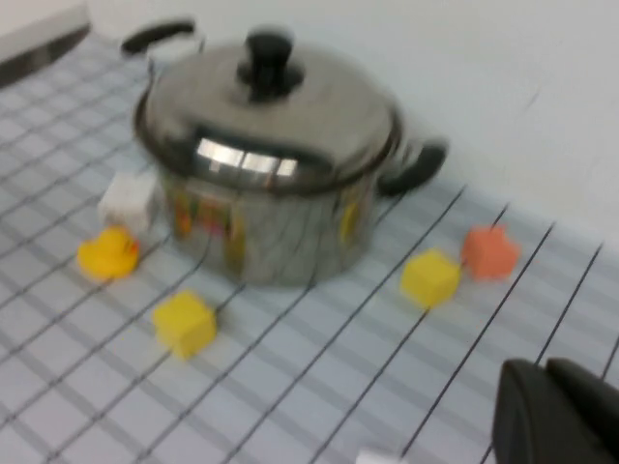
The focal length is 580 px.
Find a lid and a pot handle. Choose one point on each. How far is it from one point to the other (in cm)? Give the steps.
Lid: at (263, 115), depth ≈ 44.6 cm
Pot handle: at (416, 174), depth ≈ 42.7 cm
Offset across the image ≈ 12.2 cm
Depth offset = 44.6 − 42.7 = 1.9 cm
Straight-line distance = √(offset across the image² + depth offset²) = √(12.2² + 1.9²) = 12.3 cm
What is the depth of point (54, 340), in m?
0.481
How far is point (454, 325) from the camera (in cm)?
50.9
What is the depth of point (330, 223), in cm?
47.4
